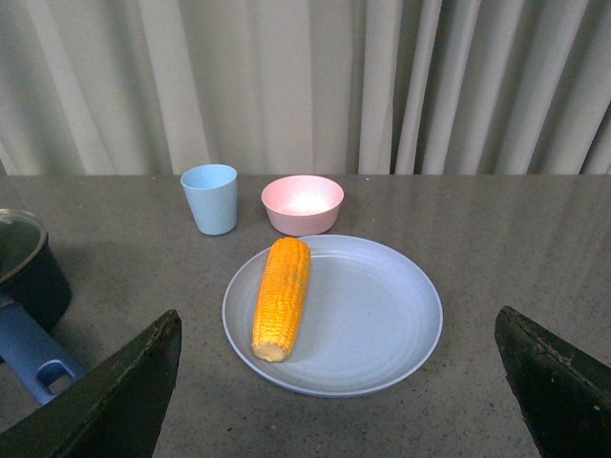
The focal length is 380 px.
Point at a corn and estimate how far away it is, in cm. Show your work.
Location: (283, 297)
Edges: (257, 294), (304, 304)
Size in pixels = √((304 - 257)² + (304 - 294)²) = 48 px
Actual size ≈ 4.8 cm
Distance from the camera = focal length · actual size / size in pixels = 380 · 4.8 / 48 = 38.0 cm
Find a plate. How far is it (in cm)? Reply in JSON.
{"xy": [382, 324], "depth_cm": 39.7}
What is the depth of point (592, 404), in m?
0.070
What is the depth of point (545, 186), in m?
0.679
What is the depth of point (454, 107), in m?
0.621
